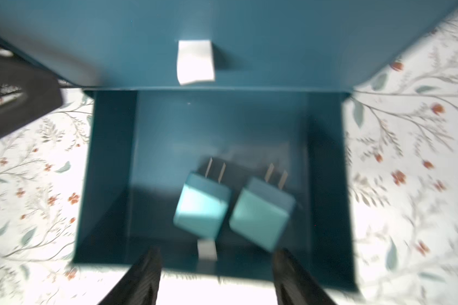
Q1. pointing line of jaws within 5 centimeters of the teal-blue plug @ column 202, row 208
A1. Yep

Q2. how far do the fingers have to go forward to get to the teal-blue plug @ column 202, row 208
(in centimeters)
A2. 5.6 centimeters

